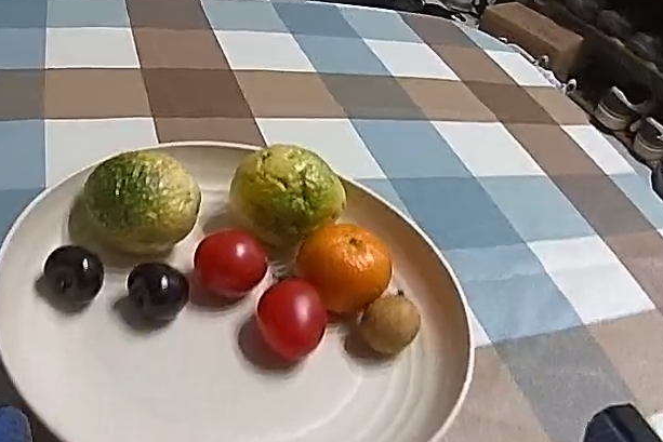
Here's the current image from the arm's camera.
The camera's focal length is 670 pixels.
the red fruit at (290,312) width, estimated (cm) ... 3.1
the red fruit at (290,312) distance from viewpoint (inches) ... 11.5
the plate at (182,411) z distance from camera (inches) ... 10.5
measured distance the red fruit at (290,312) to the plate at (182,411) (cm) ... 6.4
